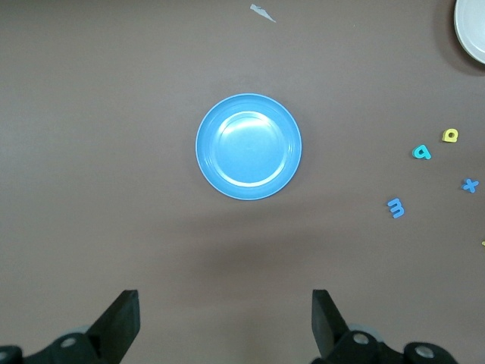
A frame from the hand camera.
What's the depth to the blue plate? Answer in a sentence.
I'd estimate 564 mm.
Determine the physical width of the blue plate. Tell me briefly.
Around 197 mm, I'd say.
